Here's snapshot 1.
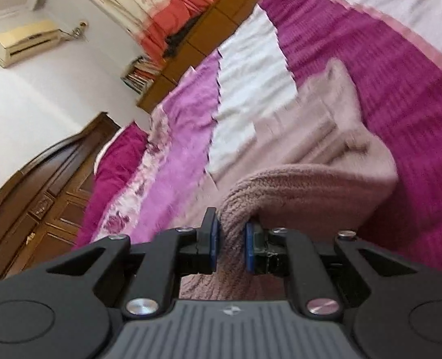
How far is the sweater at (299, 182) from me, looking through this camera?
The sweater at (299, 182) lies at roughly 14 cm from the camera.
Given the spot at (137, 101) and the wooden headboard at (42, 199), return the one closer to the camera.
Comparing the spot at (137, 101) with the wooden headboard at (42, 199), the nearer to the camera is the wooden headboard at (42, 199).
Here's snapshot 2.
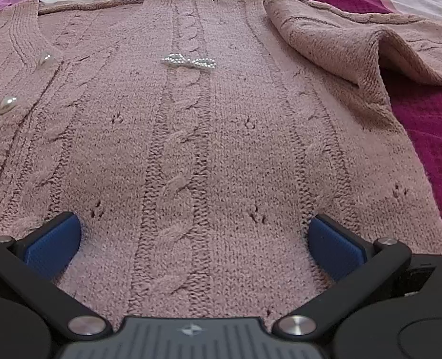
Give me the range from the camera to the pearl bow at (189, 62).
Seen from the camera, the pearl bow at (189, 62) lies at a depth of 23 cm.
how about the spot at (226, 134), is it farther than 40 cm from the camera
nope
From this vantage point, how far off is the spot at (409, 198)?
The camera sees the spot at (409, 198) at a depth of 14 cm.
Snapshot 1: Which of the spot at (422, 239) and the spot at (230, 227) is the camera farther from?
Of the pair the spot at (422, 239) and the spot at (230, 227), the one farther out is the spot at (422, 239).
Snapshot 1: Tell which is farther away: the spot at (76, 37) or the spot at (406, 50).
Between the spot at (76, 37) and the spot at (406, 50), the greater distance from the camera belongs to the spot at (76, 37).
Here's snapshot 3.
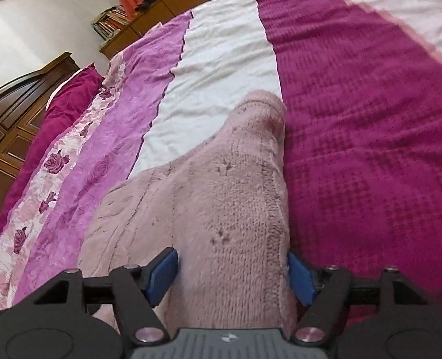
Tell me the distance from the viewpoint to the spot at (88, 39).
Along the camera's viewing axis, the spot at (88, 39) is 225 cm out.
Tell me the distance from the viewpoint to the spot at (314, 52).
The spot at (314, 52) lies at roughly 34 cm from the camera.
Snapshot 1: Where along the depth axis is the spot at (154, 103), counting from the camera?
Seen from the camera, the spot at (154, 103) lies at a depth of 281 cm.
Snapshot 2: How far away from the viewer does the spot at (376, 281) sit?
The spot at (376, 281) lies at roughly 7 cm from the camera.
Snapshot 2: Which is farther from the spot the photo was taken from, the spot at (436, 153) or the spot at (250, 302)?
When the spot at (436, 153) and the spot at (250, 302) are compared by camera distance, the farther is the spot at (436, 153).
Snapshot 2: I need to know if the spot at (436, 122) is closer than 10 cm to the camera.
nope
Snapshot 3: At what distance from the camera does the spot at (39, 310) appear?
The z-distance from the camera to the spot at (39, 310) is 6 cm.
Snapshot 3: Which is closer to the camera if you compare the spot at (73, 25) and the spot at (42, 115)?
The spot at (73, 25) and the spot at (42, 115) differ in depth, and the closer of them is the spot at (42, 115).
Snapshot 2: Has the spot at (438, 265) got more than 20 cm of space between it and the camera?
nope
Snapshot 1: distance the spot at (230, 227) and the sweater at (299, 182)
Measured in 3D, the distance from the spot at (230, 227) to the sweater at (299, 182) is 4 cm.
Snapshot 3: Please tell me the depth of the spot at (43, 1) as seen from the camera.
The spot at (43, 1) is at a depth of 176 cm.
